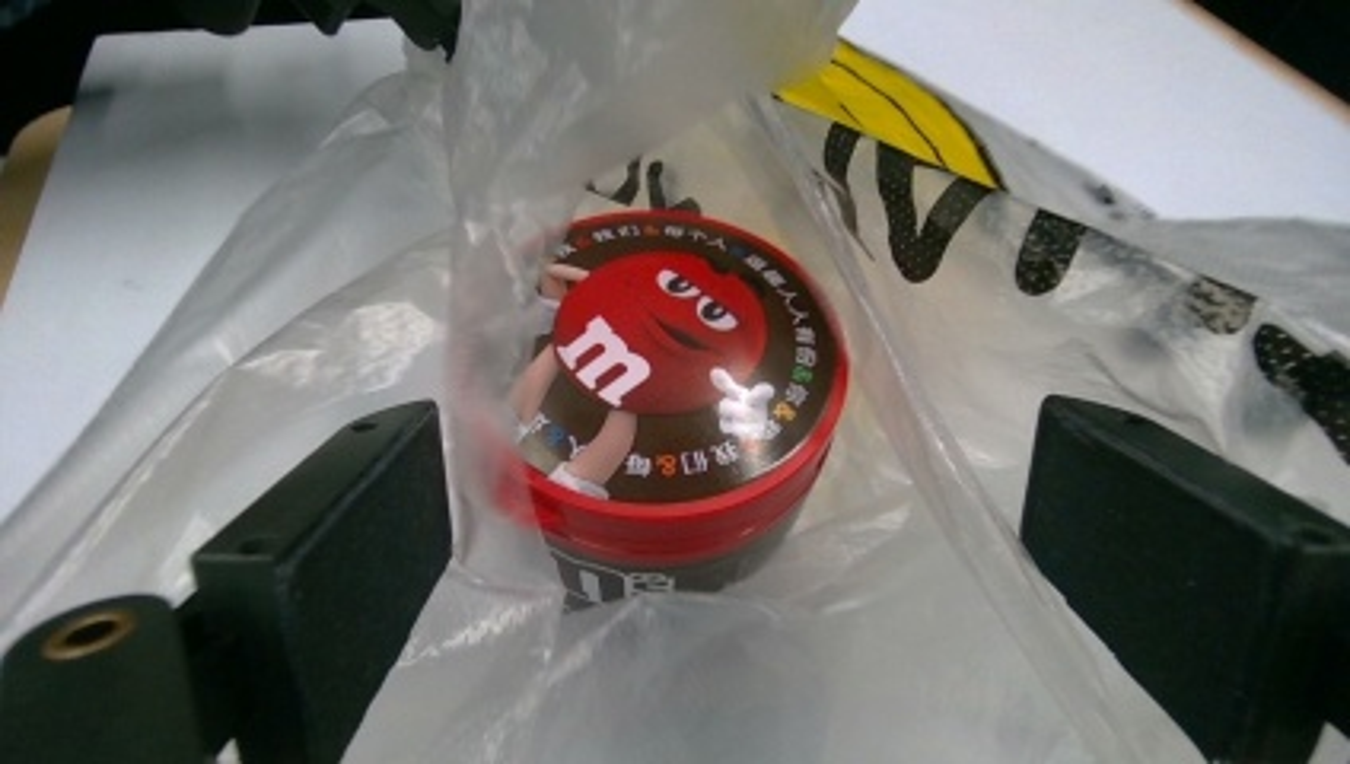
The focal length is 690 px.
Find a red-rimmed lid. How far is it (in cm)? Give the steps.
Pixel: (686, 374)
Edge pixels: (538, 353), (828, 441)
Span in the image = sqrt((828 - 538)^2 + (441 - 353)^2) = 303 px
Real span: about 4.7 cm
Depth = focal length * real span / span in the image = 690 * 4.7 / 303 = 10.7 cm
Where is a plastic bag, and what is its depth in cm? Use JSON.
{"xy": [893, 647], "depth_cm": 16.0}
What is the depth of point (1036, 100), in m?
0.297
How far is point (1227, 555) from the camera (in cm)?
6.3
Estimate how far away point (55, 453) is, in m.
0.177
